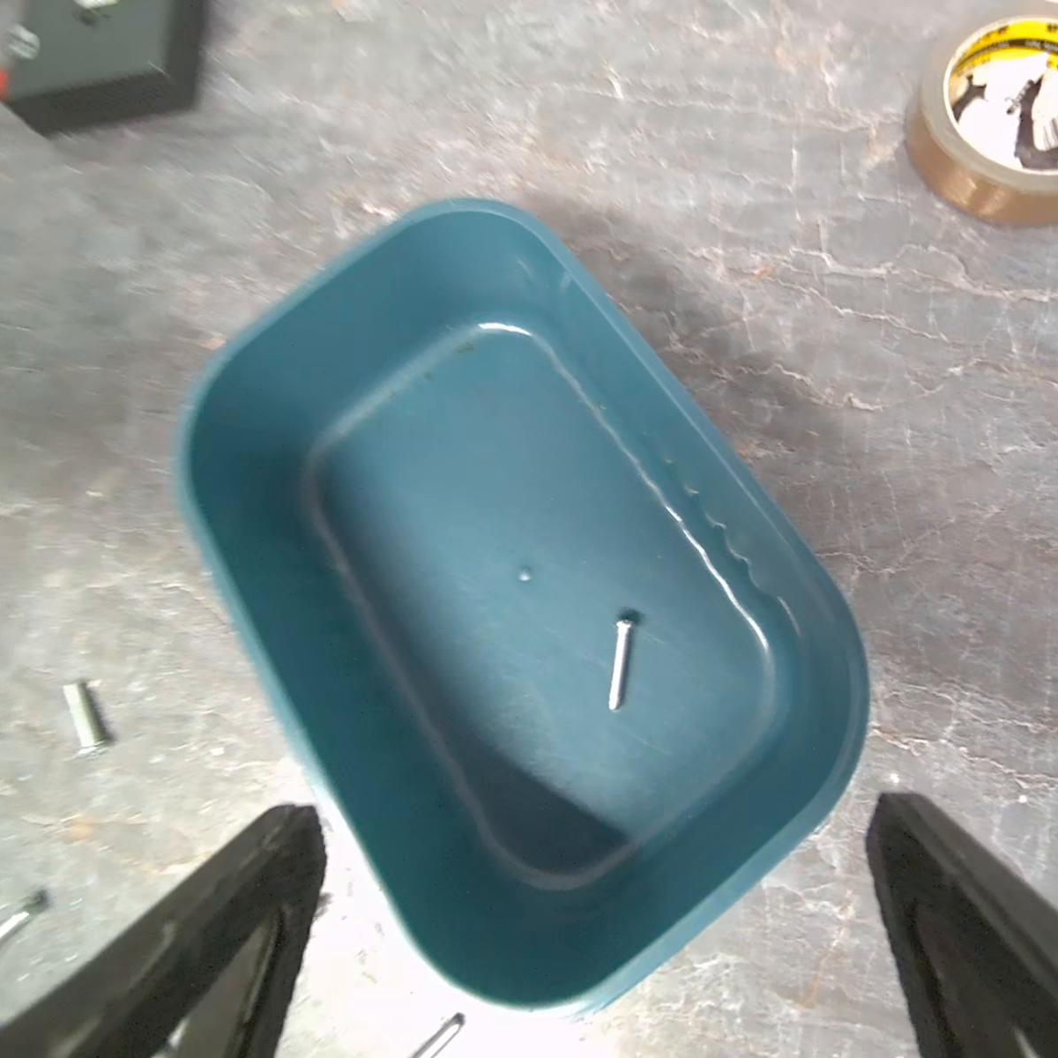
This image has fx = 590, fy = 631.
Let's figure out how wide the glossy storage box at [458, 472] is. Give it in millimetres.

Just about 165 mm.

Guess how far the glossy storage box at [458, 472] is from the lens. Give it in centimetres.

Estimated at 27.5 cm.

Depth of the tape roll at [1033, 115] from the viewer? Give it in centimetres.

About 27.3 cm from the camera.

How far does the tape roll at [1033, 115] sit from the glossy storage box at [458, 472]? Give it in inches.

approx 12.1 in

